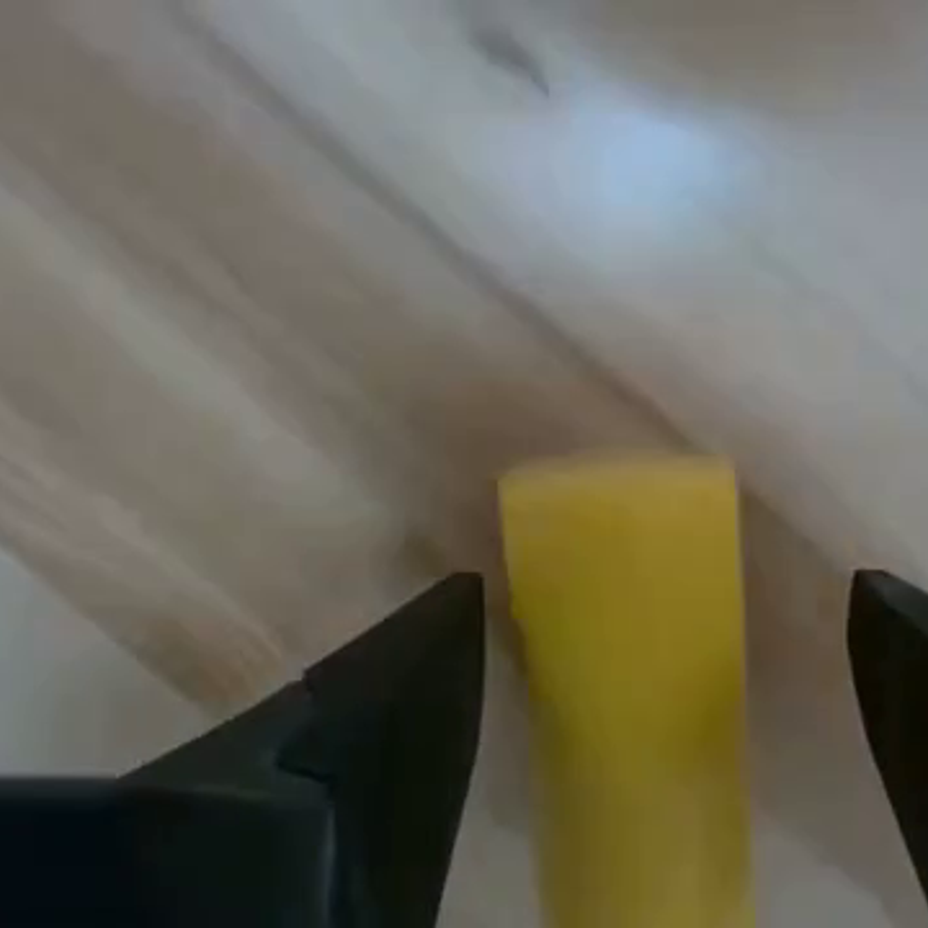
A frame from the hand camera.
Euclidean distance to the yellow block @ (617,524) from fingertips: 0.019m
